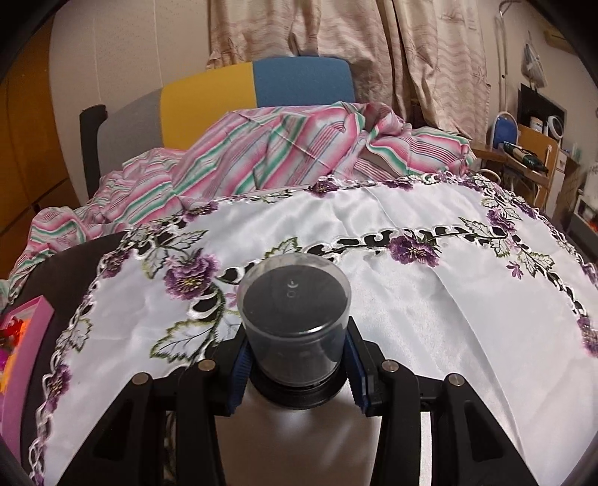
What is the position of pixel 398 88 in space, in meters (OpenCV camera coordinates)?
(0.479, -0.821, 0.782)

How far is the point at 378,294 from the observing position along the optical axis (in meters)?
0.18

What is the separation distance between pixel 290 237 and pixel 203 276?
10.4 cm

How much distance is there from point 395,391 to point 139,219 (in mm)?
595

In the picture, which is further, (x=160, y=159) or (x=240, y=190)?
(x=160, y=159)

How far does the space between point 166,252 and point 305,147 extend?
1.093 ft

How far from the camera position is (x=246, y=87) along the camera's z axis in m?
0.64

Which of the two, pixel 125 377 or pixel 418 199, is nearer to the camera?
pixel 125 377

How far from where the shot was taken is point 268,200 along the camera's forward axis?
13.14 inches

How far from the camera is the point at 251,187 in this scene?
0.49m

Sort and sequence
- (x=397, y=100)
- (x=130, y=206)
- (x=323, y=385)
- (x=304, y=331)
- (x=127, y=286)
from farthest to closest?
(x=397, y=100) → (x=130, y=206) → (x=127, y=286) → (x=323, y=385) → (x=304, y=331)

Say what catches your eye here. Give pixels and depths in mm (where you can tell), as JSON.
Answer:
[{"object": "clear-capped bottle", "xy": [293, 310]}, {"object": "striped sheet", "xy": [268, 149], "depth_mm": 463}, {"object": "white embroidered tablecloth", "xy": [430, 318], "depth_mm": 155}]

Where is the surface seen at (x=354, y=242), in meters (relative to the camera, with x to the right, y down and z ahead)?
(0.060, -0.020, 0.239)

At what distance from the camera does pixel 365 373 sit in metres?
0.07

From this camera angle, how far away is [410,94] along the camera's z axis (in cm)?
78.9

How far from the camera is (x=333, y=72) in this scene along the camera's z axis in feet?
2.15

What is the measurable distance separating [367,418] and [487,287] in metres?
0.17

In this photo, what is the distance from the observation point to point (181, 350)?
0.498 feet
